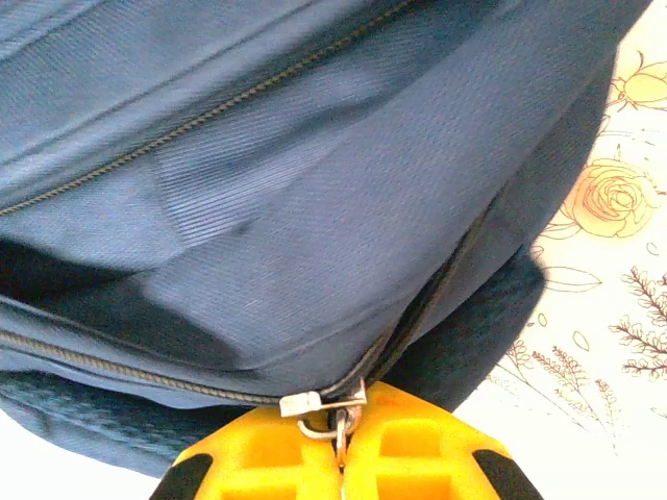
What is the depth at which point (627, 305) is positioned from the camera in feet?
0.428

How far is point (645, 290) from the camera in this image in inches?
5.09

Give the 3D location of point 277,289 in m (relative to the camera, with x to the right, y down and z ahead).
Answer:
(-0.011, 0.007, 0.073)

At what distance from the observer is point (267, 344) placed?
0.073 metres

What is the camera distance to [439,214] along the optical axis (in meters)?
0.070

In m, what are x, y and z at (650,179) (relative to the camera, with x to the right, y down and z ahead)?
(0.103, -0.023, 0.131)

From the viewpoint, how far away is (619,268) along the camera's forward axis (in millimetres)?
132

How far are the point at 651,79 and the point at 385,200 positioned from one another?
125 mm

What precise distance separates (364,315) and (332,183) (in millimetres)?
24

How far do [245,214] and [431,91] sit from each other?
3.9cm

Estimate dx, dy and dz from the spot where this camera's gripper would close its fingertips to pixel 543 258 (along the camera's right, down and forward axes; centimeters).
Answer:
(7.0, -3.2, 4.5)

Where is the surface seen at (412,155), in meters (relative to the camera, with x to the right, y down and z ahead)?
(0.013, -0.016, 0.069)

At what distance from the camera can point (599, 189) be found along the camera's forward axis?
13.6cm

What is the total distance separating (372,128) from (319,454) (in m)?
0.054

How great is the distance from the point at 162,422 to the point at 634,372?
14.1 centimetres

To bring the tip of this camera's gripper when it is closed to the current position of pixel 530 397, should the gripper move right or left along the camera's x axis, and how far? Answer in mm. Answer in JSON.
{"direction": "right", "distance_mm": 64}

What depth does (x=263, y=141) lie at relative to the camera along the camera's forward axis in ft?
0.239

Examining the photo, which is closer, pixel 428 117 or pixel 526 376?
pixel 428 117

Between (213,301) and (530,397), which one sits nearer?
(213,301)

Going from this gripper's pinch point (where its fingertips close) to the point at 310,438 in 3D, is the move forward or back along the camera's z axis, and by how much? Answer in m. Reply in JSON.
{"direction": "back", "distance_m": 0.025}

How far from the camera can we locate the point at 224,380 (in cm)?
7.5

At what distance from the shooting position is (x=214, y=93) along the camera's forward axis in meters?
0.068

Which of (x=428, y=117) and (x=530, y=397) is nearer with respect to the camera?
(x=428, y=117)

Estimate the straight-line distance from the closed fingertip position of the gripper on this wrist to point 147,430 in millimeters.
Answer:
50

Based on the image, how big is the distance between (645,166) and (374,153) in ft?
0.375
